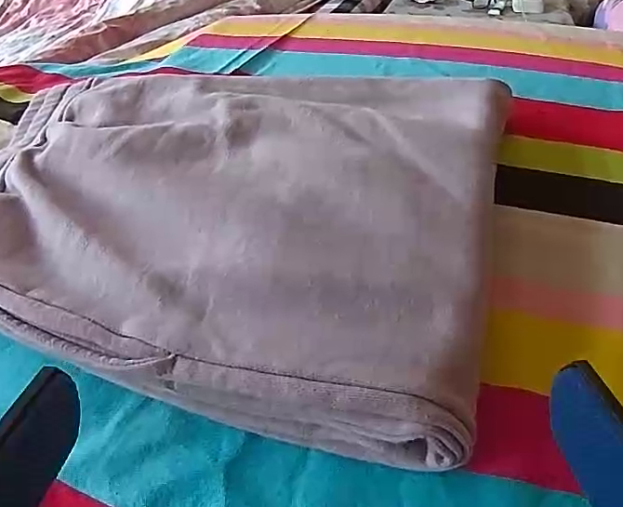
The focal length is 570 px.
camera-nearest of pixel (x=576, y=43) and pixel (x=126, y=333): pixel (x=126, y=333)
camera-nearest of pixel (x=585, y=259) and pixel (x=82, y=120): pixel (x=585, y=259)
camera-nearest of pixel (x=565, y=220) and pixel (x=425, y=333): pixel (x=425, y=333)
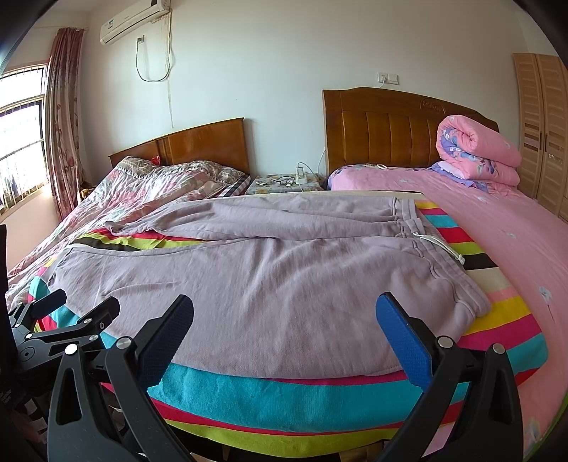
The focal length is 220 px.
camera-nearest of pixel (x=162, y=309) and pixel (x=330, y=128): pixel (x=162, y=309)
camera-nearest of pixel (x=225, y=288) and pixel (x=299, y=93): pixel (x=225, y=288)
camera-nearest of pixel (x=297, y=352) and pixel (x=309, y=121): pixel (x=297, y=352)
